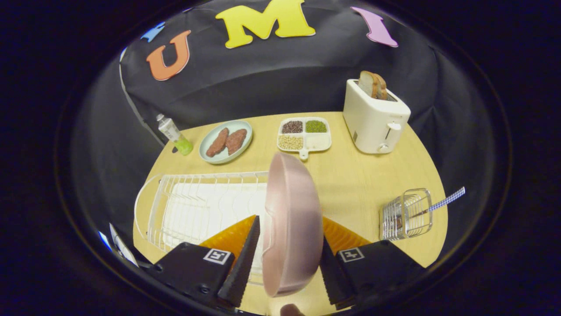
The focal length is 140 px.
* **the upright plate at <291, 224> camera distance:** 0.076m
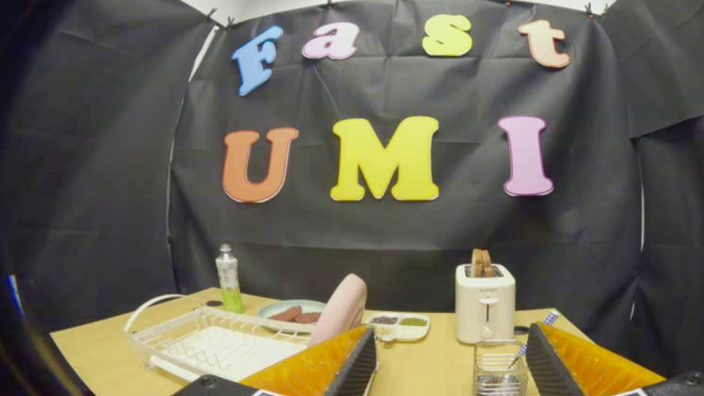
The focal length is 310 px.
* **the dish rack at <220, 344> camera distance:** 0.510m
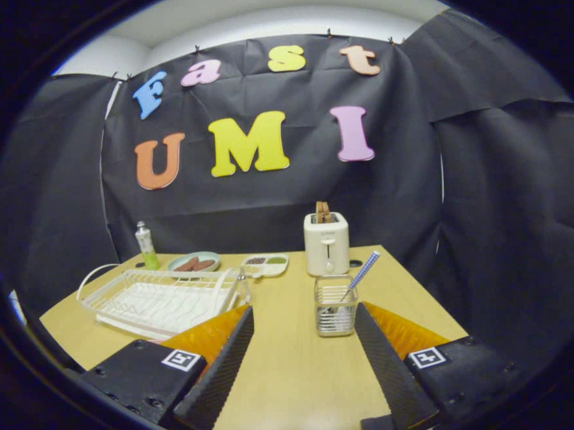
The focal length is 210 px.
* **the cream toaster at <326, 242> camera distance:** 0.538m
